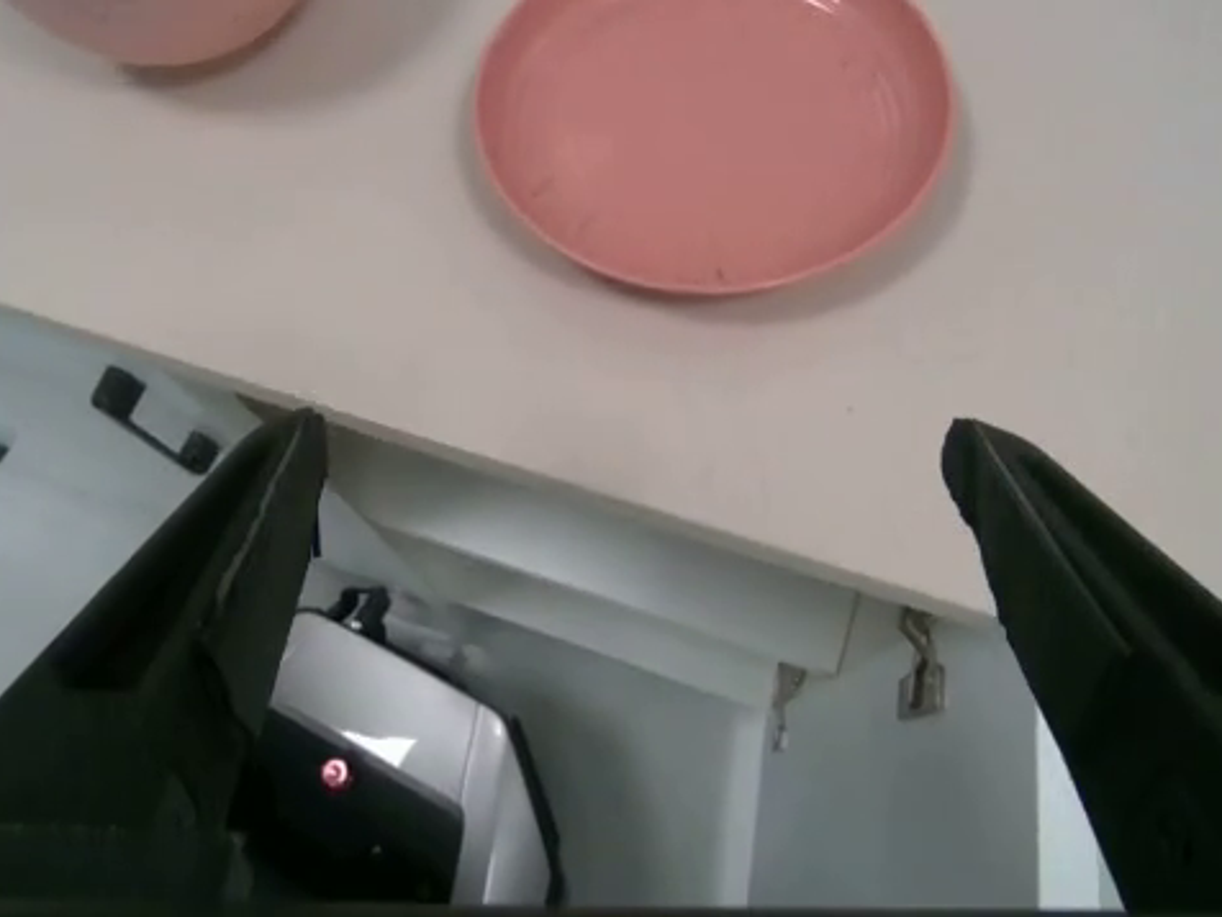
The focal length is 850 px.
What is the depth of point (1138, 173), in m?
0.32
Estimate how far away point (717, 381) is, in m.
0.30
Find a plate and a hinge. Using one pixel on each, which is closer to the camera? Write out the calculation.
Plate: at (717, 134), depth ≈ 33.9 cm
Hinge: at (920, 674), depth ≈ 39.7 cm
Compare the depths: 33.9 < 39.7
Answer: plate
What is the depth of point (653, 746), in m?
0.98
